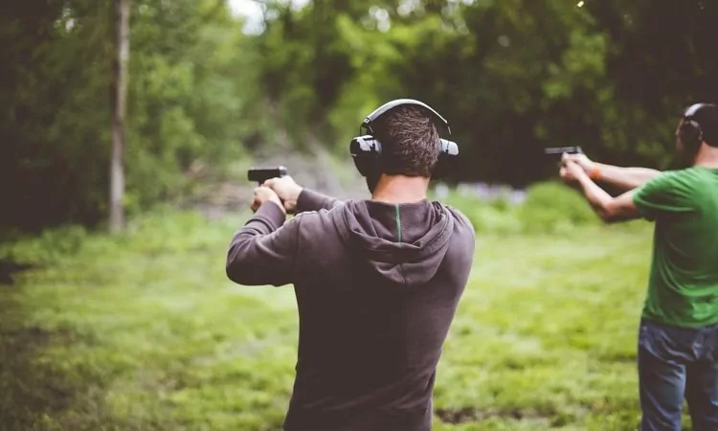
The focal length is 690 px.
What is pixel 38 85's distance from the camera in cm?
488

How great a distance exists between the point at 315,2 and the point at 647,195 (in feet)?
18.8

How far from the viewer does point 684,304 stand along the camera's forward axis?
309 centimetres

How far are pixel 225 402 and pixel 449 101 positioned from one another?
20.9 m

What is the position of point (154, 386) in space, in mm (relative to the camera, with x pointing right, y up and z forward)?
(-1708, -1428, 5805)

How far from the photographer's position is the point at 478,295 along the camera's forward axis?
9.54 m

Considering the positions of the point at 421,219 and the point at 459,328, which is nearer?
the point at 421,219

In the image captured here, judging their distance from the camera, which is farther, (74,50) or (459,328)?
(459,328)

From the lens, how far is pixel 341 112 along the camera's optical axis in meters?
36.6

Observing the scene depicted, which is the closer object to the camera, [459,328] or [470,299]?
[459,328]

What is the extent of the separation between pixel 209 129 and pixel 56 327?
1489cm

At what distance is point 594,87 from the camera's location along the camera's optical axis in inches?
515

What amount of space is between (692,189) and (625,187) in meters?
0.46

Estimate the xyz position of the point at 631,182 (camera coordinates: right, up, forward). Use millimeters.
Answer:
(1346, 163, 3434)

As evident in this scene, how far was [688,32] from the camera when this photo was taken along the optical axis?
3.89 m

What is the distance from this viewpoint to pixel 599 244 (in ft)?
45.3

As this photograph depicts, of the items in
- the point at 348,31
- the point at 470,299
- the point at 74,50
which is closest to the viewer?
the point at 74,50

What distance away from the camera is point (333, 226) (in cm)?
208

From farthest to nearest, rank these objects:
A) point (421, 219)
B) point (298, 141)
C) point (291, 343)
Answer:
point (298, 141) > point (291, 343) > point (421, 219)

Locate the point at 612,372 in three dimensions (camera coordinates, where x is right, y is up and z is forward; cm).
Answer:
(224, -138, 614)

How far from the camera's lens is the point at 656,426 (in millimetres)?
3115

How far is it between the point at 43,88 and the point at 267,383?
2.94 m

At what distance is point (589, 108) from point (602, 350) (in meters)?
6.99
